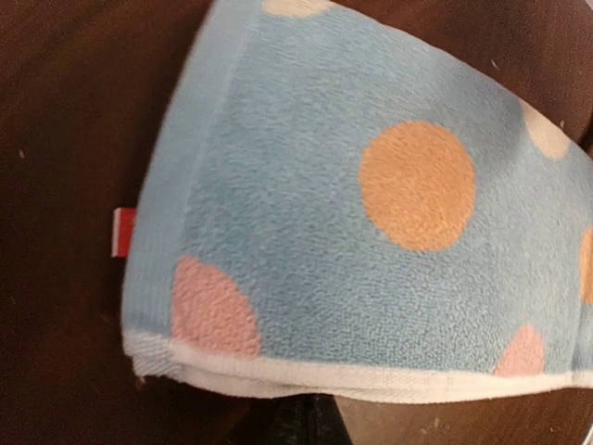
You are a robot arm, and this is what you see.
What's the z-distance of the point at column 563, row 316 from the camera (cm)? It's roughly 12.3cm from the lens.
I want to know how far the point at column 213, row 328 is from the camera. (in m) I'd say 0.087m.
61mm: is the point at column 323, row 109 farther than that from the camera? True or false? True
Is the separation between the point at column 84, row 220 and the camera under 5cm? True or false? False
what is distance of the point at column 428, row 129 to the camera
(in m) It's 0.116m away.
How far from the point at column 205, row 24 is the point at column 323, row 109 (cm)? Around 5.9cm, point to point.
